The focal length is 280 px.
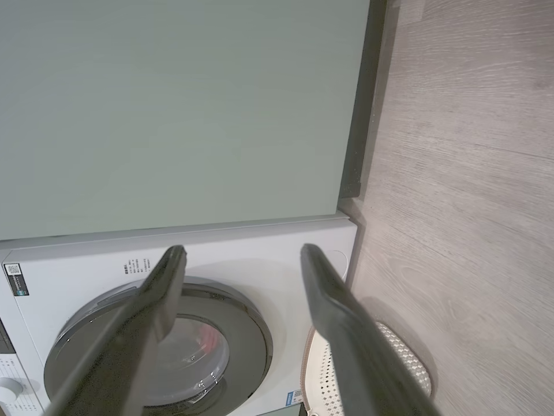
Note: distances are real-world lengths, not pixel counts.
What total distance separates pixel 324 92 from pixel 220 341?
0.662m

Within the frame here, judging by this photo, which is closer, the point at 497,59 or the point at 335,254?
the point at 497,59

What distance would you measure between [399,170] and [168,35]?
1.651 feet

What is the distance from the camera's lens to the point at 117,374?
56 mm

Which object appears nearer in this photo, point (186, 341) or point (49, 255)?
point (49, 255)

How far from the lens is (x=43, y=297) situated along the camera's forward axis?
466 millimetres

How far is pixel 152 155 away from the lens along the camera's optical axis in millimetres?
486

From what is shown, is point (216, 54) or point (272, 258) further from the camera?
point (272, 258)

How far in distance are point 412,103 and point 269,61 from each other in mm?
291

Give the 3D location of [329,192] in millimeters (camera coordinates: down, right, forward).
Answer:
(-34, 117, 655)

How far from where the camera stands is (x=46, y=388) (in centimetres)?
48.5

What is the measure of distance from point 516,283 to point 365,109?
417 mm

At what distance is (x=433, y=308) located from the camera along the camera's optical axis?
1.820ft

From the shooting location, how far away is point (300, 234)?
25.43 inches

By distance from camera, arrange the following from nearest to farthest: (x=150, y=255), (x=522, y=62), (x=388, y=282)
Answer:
(x=522, y=62), (x=150, y=255), (x=388, y=282)

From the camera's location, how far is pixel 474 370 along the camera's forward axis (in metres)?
0.482

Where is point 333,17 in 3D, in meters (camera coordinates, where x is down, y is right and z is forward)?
(-0.339, 0.100, 0.540)

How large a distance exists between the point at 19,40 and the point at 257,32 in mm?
362

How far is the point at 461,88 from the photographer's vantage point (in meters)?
0.503

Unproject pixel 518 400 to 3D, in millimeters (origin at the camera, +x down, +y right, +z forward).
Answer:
(283, 358, 416)

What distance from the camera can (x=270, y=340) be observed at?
66.7 cm

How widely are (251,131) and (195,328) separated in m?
0.527

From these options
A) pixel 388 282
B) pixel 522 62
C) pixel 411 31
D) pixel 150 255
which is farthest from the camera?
pixel 388 282
